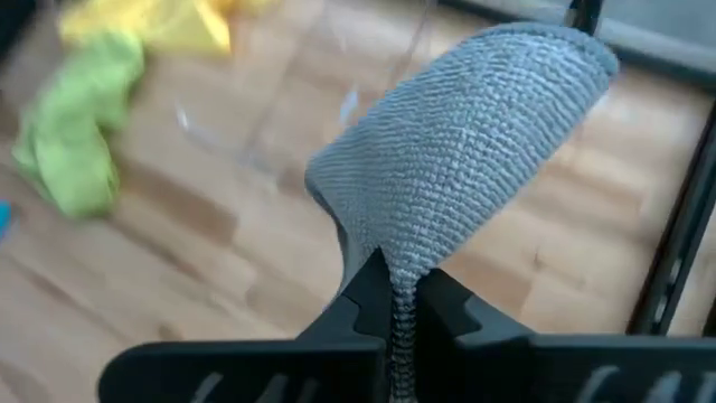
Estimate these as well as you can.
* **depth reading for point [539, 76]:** 95 mm.
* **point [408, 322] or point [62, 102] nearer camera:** Point [408, 322].
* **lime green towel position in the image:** [73, 133]
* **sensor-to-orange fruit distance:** Not in this picture.
